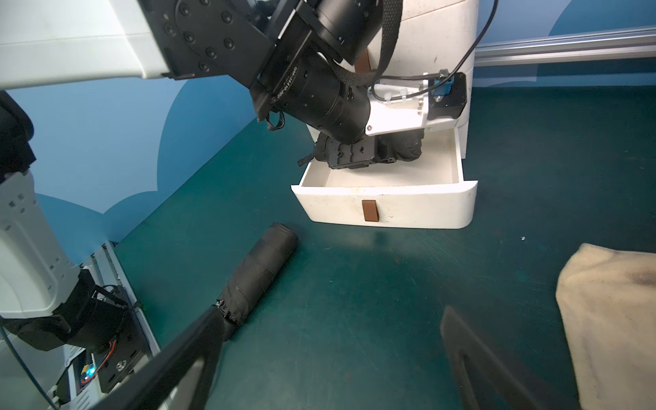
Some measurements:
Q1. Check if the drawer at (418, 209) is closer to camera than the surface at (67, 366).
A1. Yes.

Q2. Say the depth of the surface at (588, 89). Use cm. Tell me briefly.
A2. The z-distance from the camera to the surface at (588, 89) is 41.3 centimeters.

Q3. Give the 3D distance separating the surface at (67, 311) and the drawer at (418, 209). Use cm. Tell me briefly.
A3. distance from the surface at (67, 311) to the drawer at (418, 209) is roughly 53.7 centimeters

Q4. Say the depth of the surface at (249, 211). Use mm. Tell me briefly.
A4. In this image, the depth of the surface at (249, 211) is roughly 527 millimeters.

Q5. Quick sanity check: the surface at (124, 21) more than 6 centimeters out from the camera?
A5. Yes.

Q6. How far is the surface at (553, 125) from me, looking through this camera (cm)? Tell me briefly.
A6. The camera is separated from the surface at (553, 125) by 39.1 centimeters.

